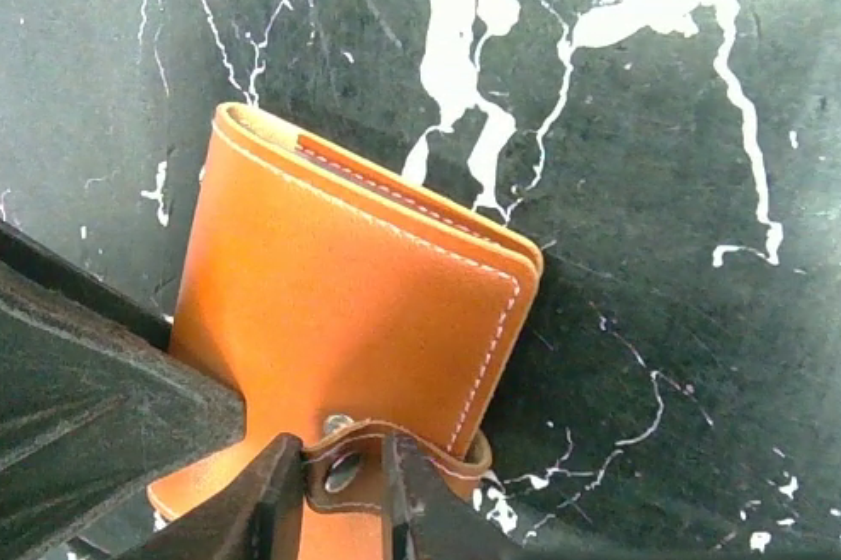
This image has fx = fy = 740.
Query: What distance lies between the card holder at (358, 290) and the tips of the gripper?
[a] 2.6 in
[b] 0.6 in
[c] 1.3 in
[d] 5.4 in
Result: [c]
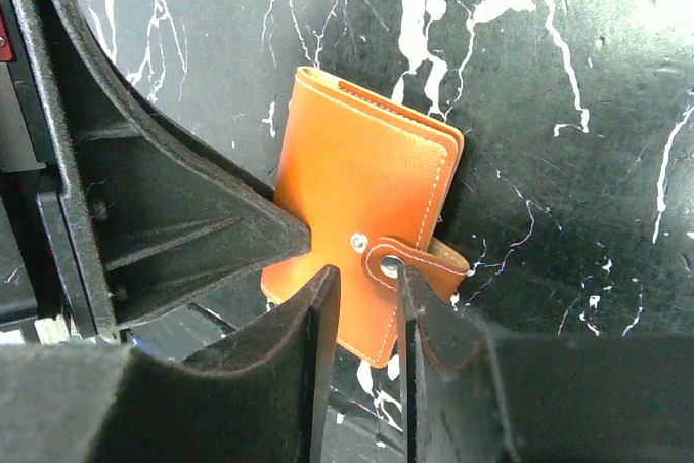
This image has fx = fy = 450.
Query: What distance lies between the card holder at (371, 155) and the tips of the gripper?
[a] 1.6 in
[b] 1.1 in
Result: [a]
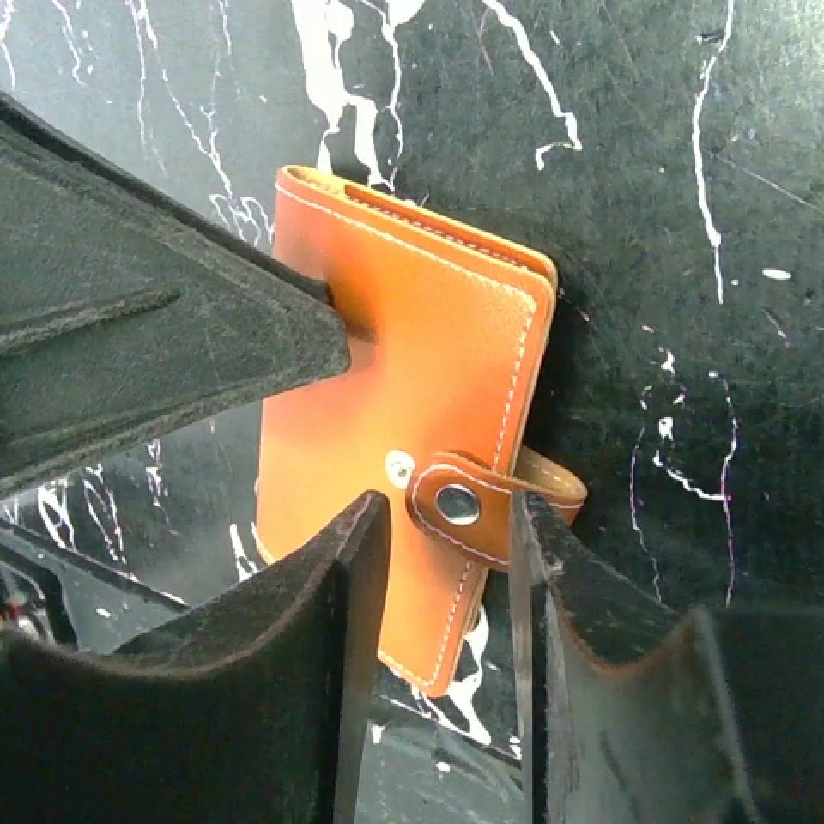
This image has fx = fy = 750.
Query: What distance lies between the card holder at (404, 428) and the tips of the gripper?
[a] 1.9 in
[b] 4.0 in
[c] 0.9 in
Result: [c]
